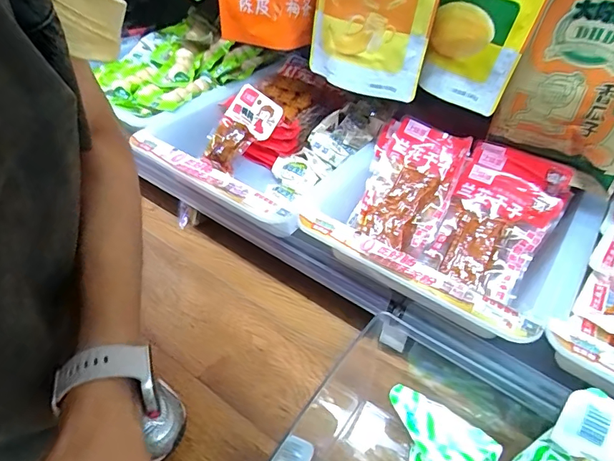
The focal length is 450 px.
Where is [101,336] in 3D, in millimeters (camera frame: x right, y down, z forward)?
(-125, 65, 272)

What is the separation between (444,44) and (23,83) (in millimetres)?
396

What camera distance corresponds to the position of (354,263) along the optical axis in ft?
1.592

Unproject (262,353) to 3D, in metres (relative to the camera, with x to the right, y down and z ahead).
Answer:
(-0.055, 0.152, 0.550)

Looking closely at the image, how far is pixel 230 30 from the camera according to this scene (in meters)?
0.524

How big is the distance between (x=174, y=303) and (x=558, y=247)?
460mm

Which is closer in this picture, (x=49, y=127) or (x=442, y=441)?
(x=49, y=127)

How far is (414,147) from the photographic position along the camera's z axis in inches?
19.73

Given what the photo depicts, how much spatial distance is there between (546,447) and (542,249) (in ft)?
0.622

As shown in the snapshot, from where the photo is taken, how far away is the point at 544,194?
46.2 centimetres

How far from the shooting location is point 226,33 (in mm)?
533

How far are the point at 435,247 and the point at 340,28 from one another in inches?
9.87

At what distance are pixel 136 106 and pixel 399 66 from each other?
1.232 feet

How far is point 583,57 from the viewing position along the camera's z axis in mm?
409

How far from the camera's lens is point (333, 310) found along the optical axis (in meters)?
0.594

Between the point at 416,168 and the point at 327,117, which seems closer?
the point at 416,168

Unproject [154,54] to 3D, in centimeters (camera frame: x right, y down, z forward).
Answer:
(-24.8, -28.7, 72.5)

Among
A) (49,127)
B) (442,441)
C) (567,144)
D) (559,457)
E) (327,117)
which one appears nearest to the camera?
(49,127)

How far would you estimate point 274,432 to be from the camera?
1.572 feet

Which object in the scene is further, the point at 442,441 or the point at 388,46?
the point at 388,46

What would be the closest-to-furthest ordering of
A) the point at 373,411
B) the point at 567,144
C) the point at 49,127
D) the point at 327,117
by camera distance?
the point at 49,127
the point at 567,144
the point at 373,411
the point at 327,117

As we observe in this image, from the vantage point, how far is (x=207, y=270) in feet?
2.084

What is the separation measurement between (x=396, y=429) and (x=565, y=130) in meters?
0.351
